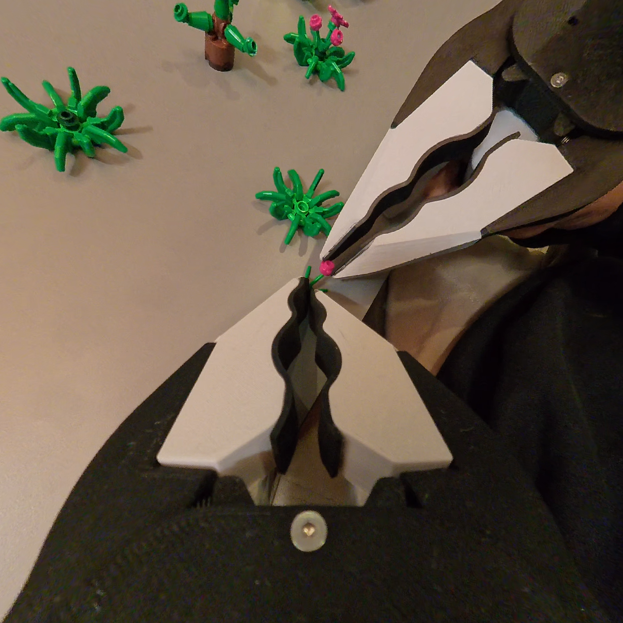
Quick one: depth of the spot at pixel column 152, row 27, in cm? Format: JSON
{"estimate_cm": 17.3}

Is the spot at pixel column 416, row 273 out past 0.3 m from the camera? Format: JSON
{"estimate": false}

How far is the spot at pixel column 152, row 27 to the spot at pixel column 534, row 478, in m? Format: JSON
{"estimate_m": 0.292}

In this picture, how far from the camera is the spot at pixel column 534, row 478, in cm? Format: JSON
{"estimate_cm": 12.8}

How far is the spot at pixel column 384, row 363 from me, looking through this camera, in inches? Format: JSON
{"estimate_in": 3.5}

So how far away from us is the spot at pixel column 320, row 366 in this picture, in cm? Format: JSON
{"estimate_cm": 11.2}

